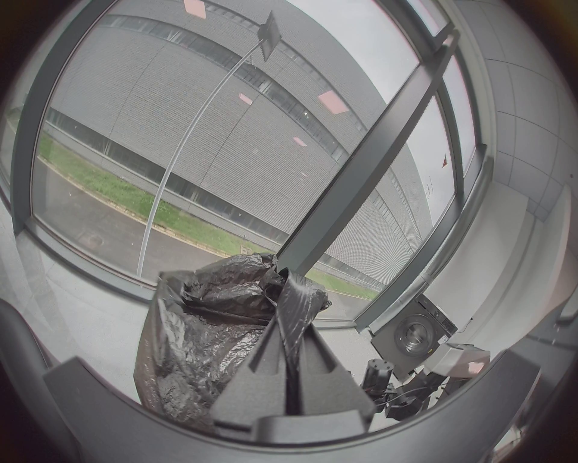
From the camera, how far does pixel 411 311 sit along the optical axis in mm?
1303

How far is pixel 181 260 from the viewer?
0.621 meters

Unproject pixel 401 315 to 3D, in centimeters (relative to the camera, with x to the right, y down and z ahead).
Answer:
(122.6, 90.3, 135.5)

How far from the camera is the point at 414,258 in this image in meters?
1.287

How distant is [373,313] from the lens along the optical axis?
1.428 metres

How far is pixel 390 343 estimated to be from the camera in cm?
130.8

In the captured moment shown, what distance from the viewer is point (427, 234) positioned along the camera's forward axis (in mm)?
1241

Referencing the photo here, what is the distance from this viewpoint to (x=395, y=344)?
49.93 inches

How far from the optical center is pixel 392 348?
1272mm

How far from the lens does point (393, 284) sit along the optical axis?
1366 mm

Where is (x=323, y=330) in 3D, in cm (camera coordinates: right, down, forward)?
(30.9, 87.3, 123.1)

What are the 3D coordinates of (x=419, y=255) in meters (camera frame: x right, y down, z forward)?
(1.293, 0.232, 1.260)

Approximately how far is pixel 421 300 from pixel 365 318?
0.636m
